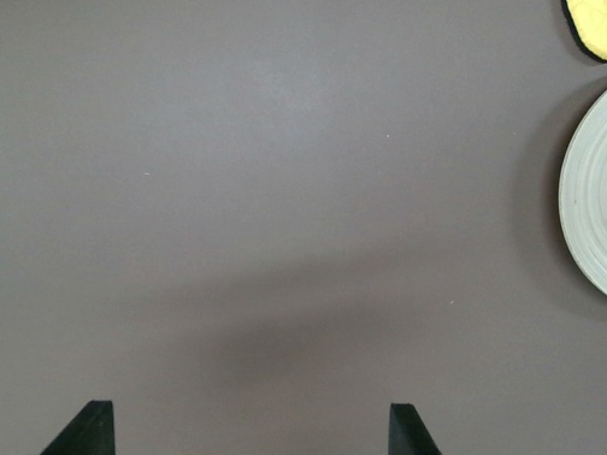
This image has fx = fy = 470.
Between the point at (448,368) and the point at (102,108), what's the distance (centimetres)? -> 51.5 centimetres.
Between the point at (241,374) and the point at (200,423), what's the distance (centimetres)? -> 8.2 centimetres.
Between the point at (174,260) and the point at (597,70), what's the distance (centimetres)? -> 53.5 centimetres.
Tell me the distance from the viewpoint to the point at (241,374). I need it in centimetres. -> 56.5 centimetres.
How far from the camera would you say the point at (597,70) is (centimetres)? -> 54.6 centimetres.
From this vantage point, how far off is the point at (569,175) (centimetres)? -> 53.1 centimetres.
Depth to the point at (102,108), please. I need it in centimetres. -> 52.2 centimetres.
